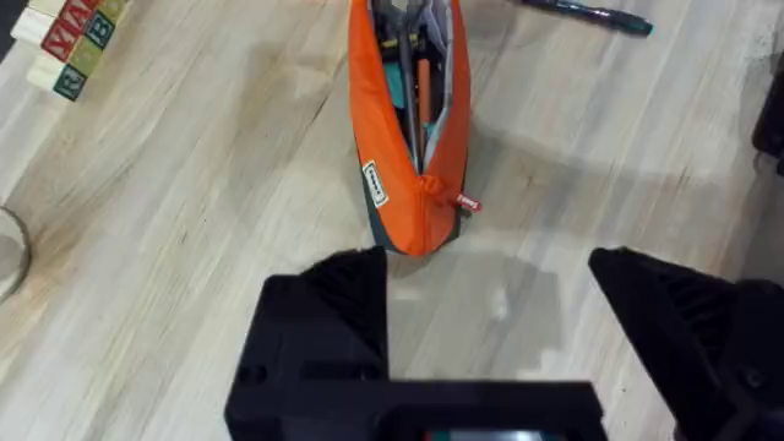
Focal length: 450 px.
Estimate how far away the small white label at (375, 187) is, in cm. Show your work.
Actual size ≈ 3.7 cm
Edge pixels: (366, 163), (382, 204)
Size in pixels = sqrt((382 - 366)^2 + (204 - 163)^2) = 44 px
Depth = focal length * actual size / size in pixels = 450 * 3.7 / 44 = 37.8 cm
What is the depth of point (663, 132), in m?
0.421
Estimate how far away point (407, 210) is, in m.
0.338
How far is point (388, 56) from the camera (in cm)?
41.9
